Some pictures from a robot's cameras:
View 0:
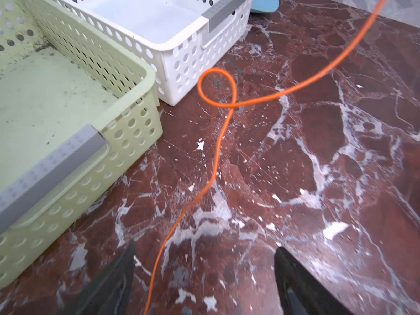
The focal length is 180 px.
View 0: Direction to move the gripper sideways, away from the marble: left.
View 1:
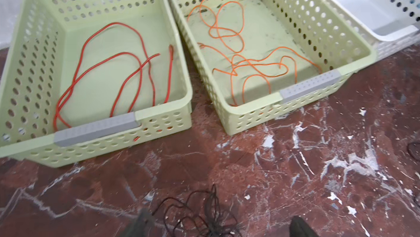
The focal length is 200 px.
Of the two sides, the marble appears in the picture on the left.
